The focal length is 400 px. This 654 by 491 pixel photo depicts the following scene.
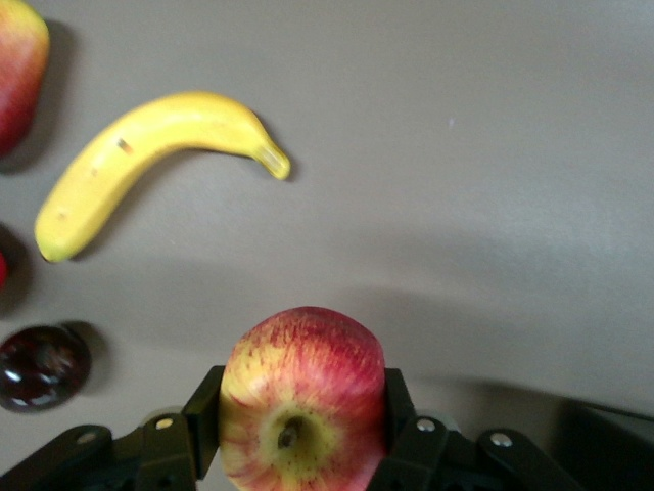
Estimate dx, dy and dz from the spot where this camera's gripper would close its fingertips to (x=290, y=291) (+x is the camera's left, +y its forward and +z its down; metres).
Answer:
(0.020, 0.144, -0.030)

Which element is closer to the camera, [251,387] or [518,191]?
[251,387]

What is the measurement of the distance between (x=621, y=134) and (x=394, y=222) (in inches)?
7.29

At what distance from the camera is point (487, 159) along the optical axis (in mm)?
300

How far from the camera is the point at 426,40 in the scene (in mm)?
293

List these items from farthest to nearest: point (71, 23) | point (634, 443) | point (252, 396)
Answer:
point (71, 23) > point (634, 443) > point (252, 396)

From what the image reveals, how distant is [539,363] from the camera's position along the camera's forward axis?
314 millimetres

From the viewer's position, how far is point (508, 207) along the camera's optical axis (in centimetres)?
30.4

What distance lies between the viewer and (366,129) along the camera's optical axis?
0.298 metres

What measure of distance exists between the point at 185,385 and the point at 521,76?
0.353 meters

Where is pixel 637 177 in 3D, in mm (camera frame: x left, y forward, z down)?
(-236, 302, -56)

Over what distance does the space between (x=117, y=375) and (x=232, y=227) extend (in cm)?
15.2

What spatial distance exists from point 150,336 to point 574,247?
34.0 centimetres

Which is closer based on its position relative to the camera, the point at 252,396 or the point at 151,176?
the point at 252,396

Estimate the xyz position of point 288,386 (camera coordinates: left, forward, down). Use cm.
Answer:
(1.3, 12.7, 4.4)

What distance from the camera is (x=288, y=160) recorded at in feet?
0.923

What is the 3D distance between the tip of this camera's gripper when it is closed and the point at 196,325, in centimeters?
17.4

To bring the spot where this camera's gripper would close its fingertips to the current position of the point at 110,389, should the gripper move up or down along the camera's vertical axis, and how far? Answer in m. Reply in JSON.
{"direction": "down", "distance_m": 0.049}

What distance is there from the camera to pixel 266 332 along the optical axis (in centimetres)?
14.0

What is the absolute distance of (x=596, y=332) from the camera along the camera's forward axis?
312 mm

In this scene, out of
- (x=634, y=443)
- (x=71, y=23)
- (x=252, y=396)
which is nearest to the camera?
(x=252, y=396)

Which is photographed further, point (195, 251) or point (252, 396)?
point (195, 251)

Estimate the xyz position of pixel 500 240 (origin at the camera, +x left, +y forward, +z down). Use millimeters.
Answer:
(-132, 306, -7)

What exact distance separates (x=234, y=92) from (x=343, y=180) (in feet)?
0.345

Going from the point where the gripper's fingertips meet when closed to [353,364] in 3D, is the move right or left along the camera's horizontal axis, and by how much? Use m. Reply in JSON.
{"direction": "right", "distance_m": 0.018}

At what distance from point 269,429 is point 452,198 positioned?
0.230 meters

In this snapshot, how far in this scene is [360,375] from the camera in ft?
0.437
